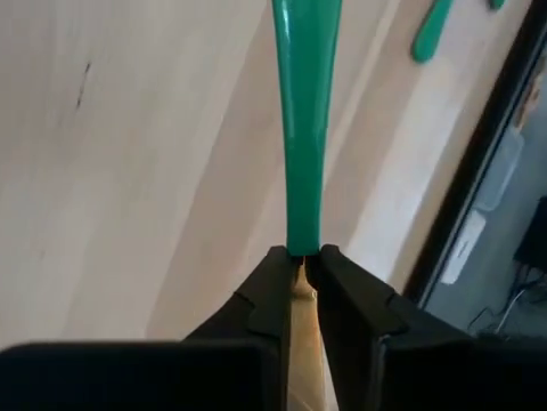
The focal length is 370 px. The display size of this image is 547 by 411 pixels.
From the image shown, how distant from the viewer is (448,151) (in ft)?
1.100

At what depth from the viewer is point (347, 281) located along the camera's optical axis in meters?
0.080

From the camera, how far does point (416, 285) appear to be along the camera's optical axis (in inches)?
14.23

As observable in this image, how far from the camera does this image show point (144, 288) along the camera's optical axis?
0.222m

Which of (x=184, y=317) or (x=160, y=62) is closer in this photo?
(x=160, y=62)

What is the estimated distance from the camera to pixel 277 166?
245 mm

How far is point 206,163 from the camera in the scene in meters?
0.219

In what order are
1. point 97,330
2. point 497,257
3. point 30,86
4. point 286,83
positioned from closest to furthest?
point 286,83 → point 30,86 → point 97,330 → point 497,257

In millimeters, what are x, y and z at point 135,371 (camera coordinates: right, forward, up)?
(-13, 34, -15)

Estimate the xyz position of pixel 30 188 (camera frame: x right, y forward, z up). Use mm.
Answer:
(-118, 175, 8)

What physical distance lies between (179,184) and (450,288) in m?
2.250

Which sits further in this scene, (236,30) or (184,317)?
(184,317)

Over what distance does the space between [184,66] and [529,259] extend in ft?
9.076

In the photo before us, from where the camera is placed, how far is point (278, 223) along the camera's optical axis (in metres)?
0.260

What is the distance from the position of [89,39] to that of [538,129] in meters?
2.480

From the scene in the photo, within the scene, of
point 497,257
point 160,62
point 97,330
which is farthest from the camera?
point 497,257

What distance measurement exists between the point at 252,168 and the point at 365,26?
12.2 centimetres

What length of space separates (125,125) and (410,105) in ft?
0.706

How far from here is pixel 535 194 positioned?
2281 millimetres

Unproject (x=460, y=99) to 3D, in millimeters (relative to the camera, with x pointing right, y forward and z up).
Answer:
(163, 322, 92)

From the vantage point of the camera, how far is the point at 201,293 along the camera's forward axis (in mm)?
244

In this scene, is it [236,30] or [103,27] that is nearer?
[103,27]

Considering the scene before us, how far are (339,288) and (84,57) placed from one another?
163 mm
